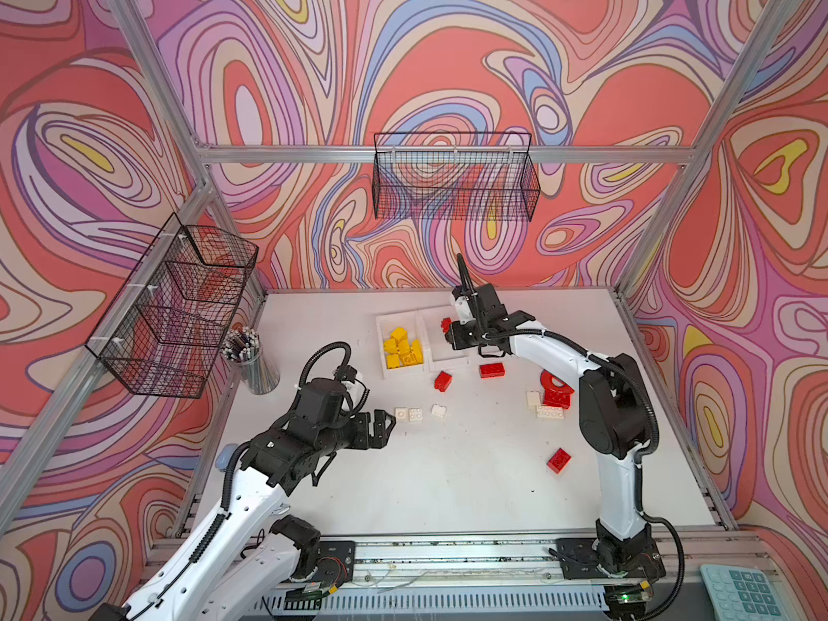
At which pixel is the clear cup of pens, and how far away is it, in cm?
(242, 347), 88.5 cm
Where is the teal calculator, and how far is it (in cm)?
(748, 594), 69.7 cm
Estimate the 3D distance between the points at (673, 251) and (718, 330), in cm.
28.5
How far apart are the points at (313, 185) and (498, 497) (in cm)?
89.8
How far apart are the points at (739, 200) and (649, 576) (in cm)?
79.4
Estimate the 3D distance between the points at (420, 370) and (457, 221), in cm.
45.2
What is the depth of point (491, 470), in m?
0.867
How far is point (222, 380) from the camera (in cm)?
105.6
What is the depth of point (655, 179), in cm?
100.6
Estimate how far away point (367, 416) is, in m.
0.664
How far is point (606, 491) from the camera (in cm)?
63.2
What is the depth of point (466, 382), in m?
1.021
